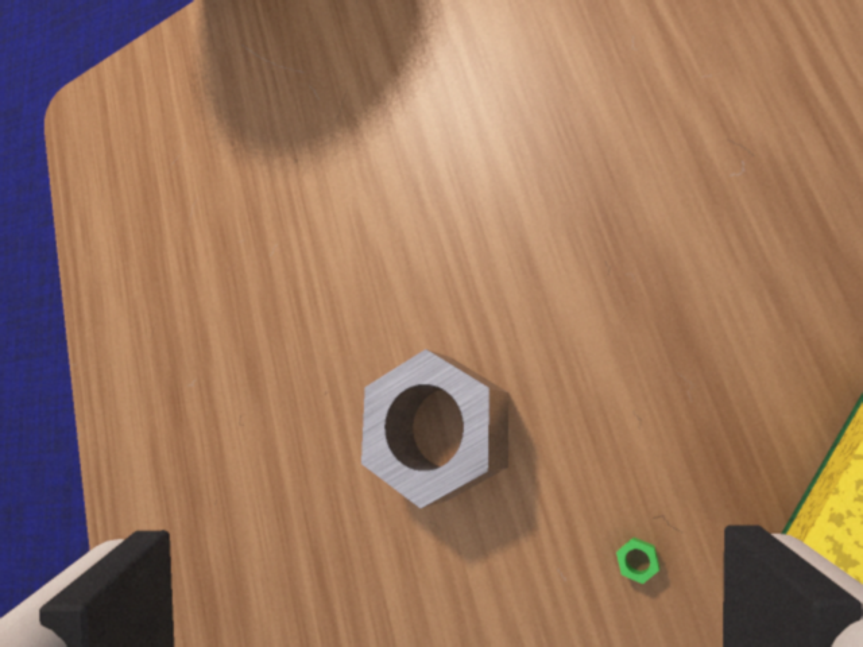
### Is the gripper's aim off the nut located at (397,429) by no more than 0.027 meters?
yes

### State whether the nut located at (631,572) appears left or right of the gripper.
right

### how far is the spot at pixel (588,24) off the gripper centerline, left or right?
right: 0.046 meters

### Measure the sideways offset of the spot at pixel (571,260) from the jaws.
right: 0.038 meters

